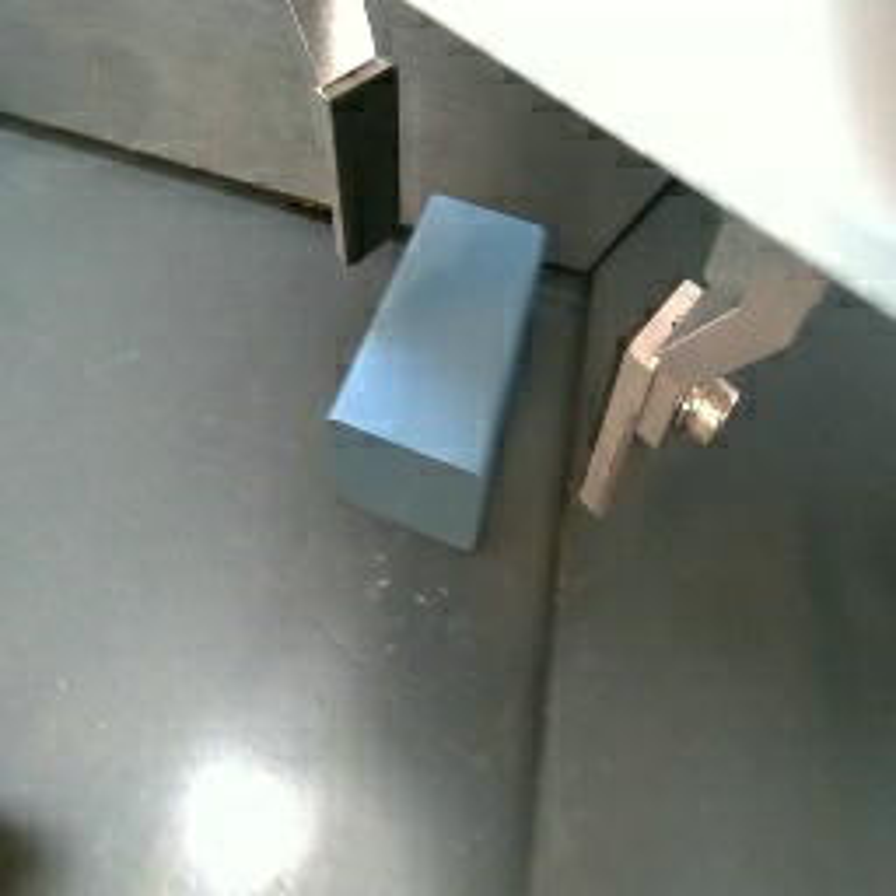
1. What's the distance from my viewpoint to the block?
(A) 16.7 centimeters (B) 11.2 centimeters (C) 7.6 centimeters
A
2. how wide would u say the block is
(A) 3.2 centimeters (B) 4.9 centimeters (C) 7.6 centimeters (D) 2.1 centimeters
B
